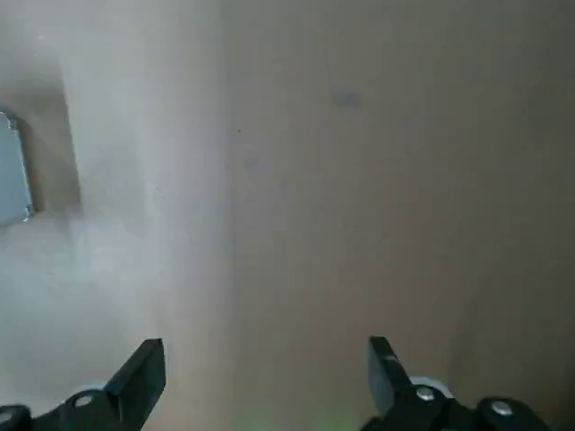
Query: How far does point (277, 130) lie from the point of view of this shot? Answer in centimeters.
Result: Point (277, 130) sits about 51.5 cm away.
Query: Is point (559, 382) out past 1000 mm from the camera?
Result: no
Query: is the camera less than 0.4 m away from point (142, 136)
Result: no
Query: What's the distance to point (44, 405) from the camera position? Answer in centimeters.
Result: Maybe 66.4 cm.
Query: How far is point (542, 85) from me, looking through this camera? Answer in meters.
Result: The depth is 0.490 m.
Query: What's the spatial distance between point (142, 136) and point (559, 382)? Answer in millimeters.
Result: Roughly 823 mm.
